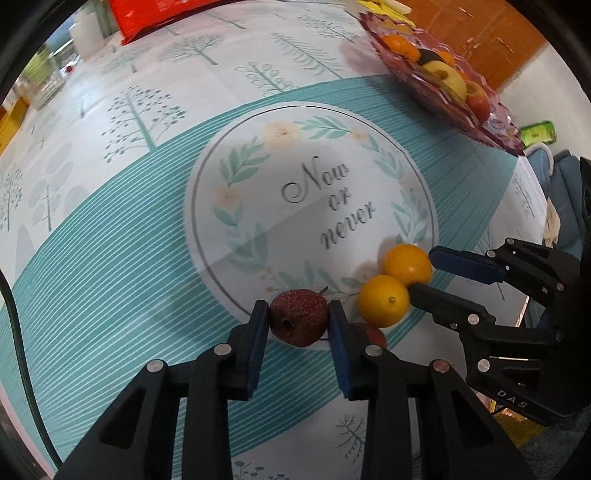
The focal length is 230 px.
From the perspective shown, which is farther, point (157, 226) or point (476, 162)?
point (476, 162)

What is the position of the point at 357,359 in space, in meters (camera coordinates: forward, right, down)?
(0.076, 0.024, 0.041)

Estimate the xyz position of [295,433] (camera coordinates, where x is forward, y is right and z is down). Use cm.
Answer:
(11.8, 0.1, 12.5)

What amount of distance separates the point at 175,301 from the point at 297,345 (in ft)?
0.260

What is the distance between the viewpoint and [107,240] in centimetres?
12.4

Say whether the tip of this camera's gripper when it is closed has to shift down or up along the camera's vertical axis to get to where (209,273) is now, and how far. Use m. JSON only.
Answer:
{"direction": "up", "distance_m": 0.021}

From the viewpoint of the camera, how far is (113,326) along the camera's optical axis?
11.3 cm

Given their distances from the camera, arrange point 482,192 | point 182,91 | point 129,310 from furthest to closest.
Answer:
point 482,192, point 182,91, point 129,310

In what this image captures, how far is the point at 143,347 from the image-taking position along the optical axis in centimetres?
11.5

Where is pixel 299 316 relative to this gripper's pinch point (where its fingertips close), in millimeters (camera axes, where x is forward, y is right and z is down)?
(-22, 3, -3)

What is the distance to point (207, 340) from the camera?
125 mm

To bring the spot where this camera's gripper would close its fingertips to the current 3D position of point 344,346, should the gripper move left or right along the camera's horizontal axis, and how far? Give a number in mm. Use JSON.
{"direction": "right", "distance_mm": 20}

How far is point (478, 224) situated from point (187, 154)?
0.289 metres

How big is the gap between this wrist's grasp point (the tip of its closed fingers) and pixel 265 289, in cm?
2.1

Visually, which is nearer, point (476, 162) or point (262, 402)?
point (262, 402)

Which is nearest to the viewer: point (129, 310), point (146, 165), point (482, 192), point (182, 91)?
point (129, 310)

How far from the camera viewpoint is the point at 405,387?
56 mm

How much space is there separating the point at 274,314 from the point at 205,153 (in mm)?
126

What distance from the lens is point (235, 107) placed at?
0.165m

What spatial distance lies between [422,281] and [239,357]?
119 millimetres

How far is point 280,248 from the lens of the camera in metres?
0.145

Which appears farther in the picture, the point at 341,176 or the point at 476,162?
the point at 476,162

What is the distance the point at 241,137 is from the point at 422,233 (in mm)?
166

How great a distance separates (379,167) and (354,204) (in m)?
0.048

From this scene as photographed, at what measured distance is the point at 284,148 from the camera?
16.3cm

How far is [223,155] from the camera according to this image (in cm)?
15.3

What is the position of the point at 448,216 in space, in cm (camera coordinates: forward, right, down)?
(17.8, 14.6, -3.2)
